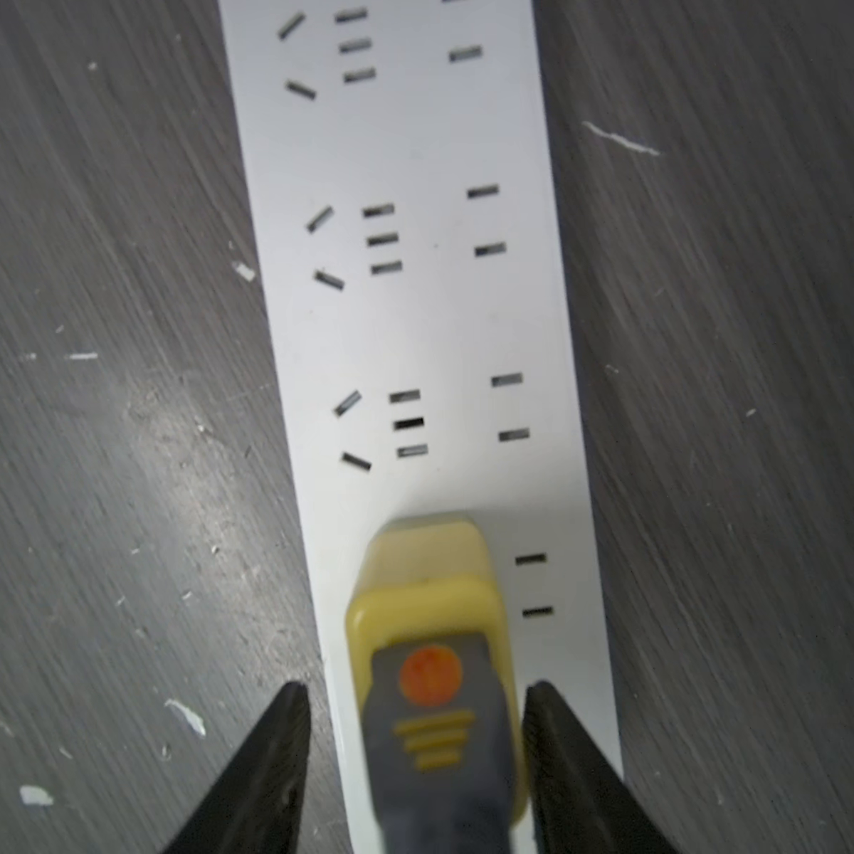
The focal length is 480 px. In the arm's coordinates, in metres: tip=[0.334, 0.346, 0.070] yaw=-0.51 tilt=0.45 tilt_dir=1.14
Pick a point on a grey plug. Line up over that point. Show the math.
Grey plug: pixel (437, 733)
Where the gripper would land: (435, 603)
Offset right in the picture ≈ 0.002 m
Offset up in the picture ≈ 0.014 m, after correcting for the viewing angle (in raw pixels, the point is below the landing spot)
Picture right, in the arm's axes = (cos(yaw), sin(yaw)) = (cos(-0.51), sin(-0.51)) = (0.873, -0.488)
Picture up, in the arm's axes = (-sin(yaw), cos(yaw)) = (0.488, 0.873)
Move = offset right × picture right + offset up × picture up = 0.002 × (0.873, -0.488) + 0.014 × (0.488, 0.873) = (0.009, 0.011) m
Target = tip + move = (0.334, 0.346) + (0.009, 0.011) = (0.343, 0.357) m
Distance to move = √(0.009² + 0.011²) = 0.014 m
Lined up before the move (within 0.02 m)? 0.014 < 0.02, so yes
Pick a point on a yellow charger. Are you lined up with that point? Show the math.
Yellow charger: pixel (425, 583)
Where the gripper would land: (435, 603)
Offset right in the picture ≈ 0.000 m
Offset up in the picture ≈ 0.029 m
Picture right, in the arm's axes = (cos(yaw), sin(yaw)) = (cos(-0.51), sin(-0.51)) = (0.873, -0.488)
Picture up, in the arm's axes = (-sin(yaw), cos(yaw)) = (0.488, 0.873)
Move = offset right × picture right + offset up × picture up = 0.000 × (0.873, -0.488) + 0.029 × (0.488, 0.873) = (0.014, 0.025) m
Target = tip + move = (0.334, 0.346) + (0.014, 0.025) = (0.348, 0.371) m
Distance to move = √(0.014² + 0.025²) = 0.029 m
Lined up (within 0.02 m)? 0.029 ≥ 0.02, so no
